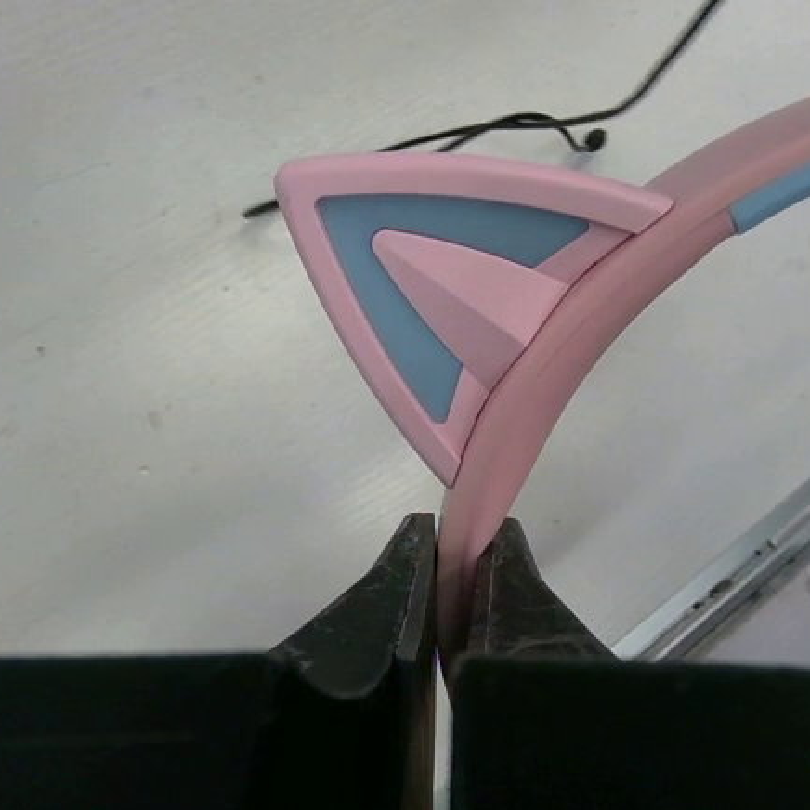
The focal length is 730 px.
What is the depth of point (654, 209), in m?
0.10
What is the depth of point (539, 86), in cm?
32.3
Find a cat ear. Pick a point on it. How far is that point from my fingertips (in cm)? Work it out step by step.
Where the fingertips would meet: pixel (467, 535), depth ≈ 14.9 cm
Cat ear: pixel (439, 259), depth ≈ 10.3 cm
Forward = object depth − fingertip depth = 10.3 − 14.9 = -4.6 cm
Right of the fingertips ≈ -0.2 cm
Down from the fingertips ≈ -4.4 cm
Total distance = √(forward² + right² + down²) = √((-4.6)² + (-0.2)² + (-4.4)²) = 6.4 cm
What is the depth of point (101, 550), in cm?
27.5
